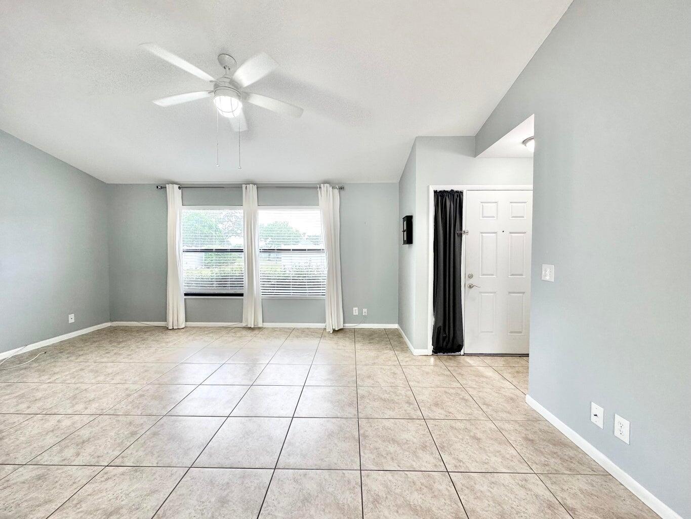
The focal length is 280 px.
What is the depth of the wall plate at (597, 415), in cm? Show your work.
Opposite edges: (592, 402), (602, 428)
True span ≈ 17.3 cm
Span in pixels = √((602 - 592)² + (428 - 402)²) = 28 px
Depth = focal length · true span / span in pixels = 280 · 17.3 / 28 = 173.0 cm
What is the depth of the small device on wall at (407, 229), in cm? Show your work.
Opposite edges: (407, 215), (407, 244)
True span ≈ 39.1 cm
Span in pixels = 244 - 215 = 29 px
Depth = focal length · true span / span in pixels = 280 · 39.1 / 29 = 377.5 cm
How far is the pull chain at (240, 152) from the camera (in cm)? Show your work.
Opposite edges: (239, 130), (240, 169)
True span ≈ 32.6 cm
Span in pixels = √((240 - 239)² + (169 - 130)²) = 39 px
Depth = focal length · true span / span in pixels = 280 · 32.6 / 39 = 234.1 cm
